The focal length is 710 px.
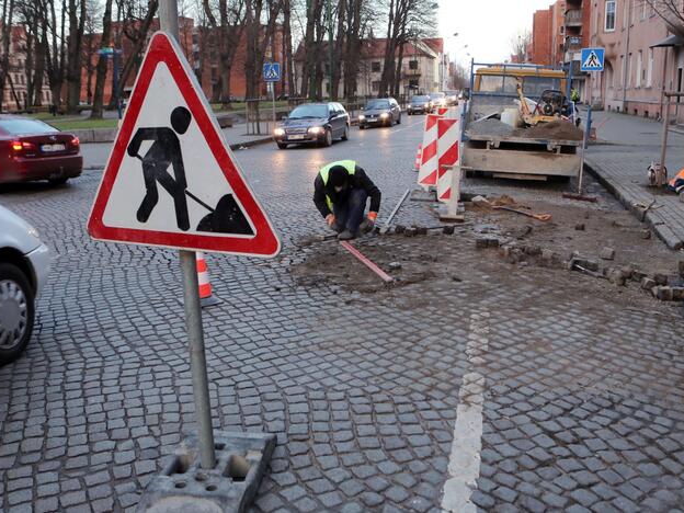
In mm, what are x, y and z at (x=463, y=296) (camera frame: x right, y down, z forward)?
(1054, 348, 6141)

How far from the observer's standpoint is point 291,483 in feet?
10.5

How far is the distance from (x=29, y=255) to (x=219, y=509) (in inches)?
113

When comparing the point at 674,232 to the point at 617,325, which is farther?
the point at 674,232

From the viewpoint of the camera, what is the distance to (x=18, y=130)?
13.7m

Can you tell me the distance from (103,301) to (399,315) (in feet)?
8.53

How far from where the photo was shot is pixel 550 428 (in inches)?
147

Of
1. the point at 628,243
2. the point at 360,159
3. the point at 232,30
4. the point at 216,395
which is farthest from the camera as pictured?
the point at 232,30

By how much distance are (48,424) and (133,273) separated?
3.49 metres

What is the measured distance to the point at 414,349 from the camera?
4875mm

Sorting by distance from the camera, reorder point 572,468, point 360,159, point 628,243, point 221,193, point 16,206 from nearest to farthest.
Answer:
point 221,193 → point 572,468 → point 628,243 → point 16,206 → point 360,159

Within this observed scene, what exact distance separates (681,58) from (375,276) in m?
31.5

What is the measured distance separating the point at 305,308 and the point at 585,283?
2.69 m

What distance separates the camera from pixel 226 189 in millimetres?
2766

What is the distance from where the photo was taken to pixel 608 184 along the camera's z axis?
1327cm

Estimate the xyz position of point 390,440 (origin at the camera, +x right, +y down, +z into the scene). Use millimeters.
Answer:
(248, 933, 3586)

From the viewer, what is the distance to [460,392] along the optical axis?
4.14 metres

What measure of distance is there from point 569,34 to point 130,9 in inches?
1674

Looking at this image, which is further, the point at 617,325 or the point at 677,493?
the point at 617,325

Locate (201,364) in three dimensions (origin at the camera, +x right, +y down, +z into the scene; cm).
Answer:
(-59, 46, 298)

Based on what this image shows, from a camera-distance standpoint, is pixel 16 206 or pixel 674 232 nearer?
pixel 674 232

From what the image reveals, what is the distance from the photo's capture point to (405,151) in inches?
846

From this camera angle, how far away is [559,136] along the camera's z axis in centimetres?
1301
